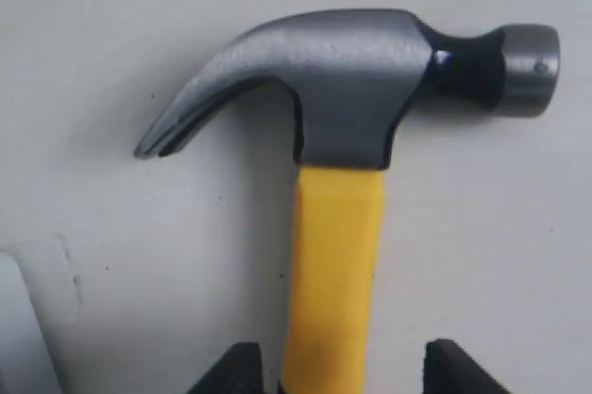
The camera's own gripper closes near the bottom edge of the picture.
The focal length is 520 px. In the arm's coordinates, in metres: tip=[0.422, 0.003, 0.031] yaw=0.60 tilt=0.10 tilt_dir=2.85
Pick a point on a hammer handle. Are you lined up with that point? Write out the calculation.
Hammer handle: at (338, 202)
Where the gripper would land: (349, 324)
Offset right in the image ≈ -0.004 m
Offset up in the image ≈ 0.035 m
Image right, in the arm's axes = (cos(yaw), sin(yaw)) = (cos(0.60), sin(0.60)) = (0.825, 0.565)
Image up, in the arm's axes = (-sin(yaw), cos(yaw)) = (-0.565, 0.825)
Move = offset right · image right + offset up · image up = -0.004 · (0.825, 0.565) + 0.035 · (-0.565, 0.825) = (-0.023, 0.027) m
Goal = tip + move = (0.422, 0.003) + (-0.023, 0.027) = (0.399, 0.030) m
Distance to move = √((-0.023)² + 0.027²) = 0.035 m
Lined up (within 0.02 m)? 0.035 ≥ 0.02, so no
